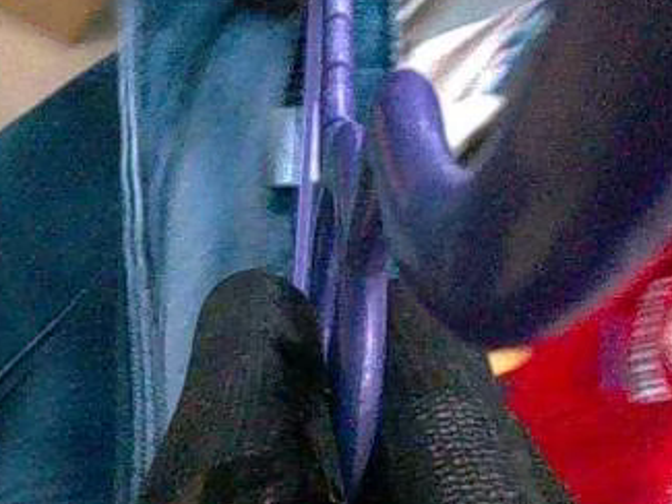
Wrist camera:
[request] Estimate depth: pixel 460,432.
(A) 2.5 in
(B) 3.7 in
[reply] A
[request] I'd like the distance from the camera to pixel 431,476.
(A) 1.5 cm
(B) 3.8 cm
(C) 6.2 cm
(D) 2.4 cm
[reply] C
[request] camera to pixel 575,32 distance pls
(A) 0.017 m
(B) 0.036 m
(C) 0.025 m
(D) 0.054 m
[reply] D
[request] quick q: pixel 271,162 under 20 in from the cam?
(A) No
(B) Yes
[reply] B
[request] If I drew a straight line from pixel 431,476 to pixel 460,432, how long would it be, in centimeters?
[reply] 0.4 cm
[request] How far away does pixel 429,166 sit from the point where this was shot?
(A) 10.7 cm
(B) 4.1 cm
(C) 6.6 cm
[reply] C
